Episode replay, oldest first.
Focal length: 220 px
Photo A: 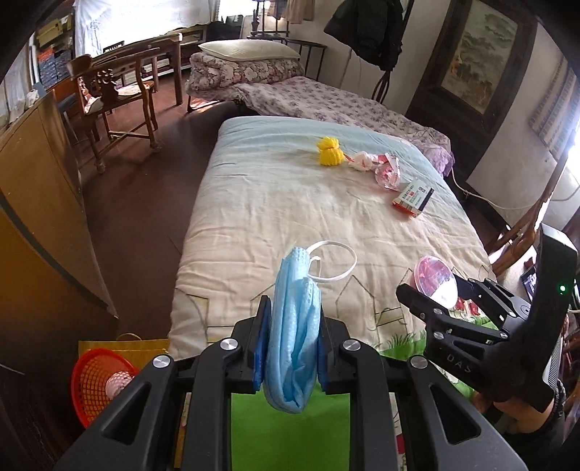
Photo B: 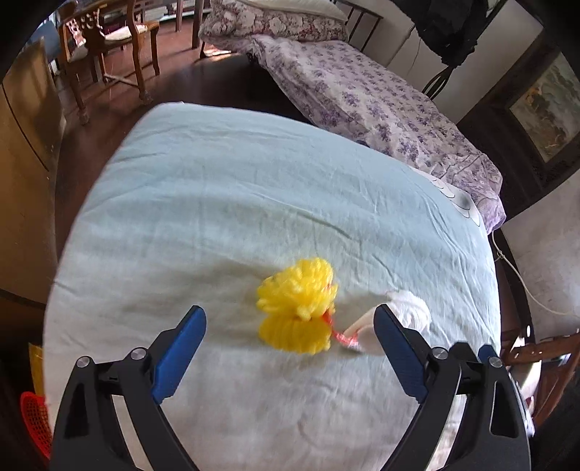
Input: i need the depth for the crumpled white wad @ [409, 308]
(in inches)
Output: about 5.2 inches
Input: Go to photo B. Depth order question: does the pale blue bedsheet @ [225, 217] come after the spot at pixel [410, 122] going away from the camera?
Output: no
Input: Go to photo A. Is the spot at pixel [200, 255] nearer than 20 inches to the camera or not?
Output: yes
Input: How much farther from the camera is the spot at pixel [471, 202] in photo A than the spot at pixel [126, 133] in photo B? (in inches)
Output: 19.4 inches
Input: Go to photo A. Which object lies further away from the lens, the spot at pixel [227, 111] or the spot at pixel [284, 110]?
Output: the spot at pixel [227, 111]
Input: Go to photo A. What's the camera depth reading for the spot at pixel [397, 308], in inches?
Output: about 8.8 inches
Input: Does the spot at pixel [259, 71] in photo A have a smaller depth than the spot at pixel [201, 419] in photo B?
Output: no
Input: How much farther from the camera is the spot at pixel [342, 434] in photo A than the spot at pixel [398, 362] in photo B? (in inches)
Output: 2.2 inches
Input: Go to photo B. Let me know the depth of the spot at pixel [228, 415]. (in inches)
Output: about 4.0 inches
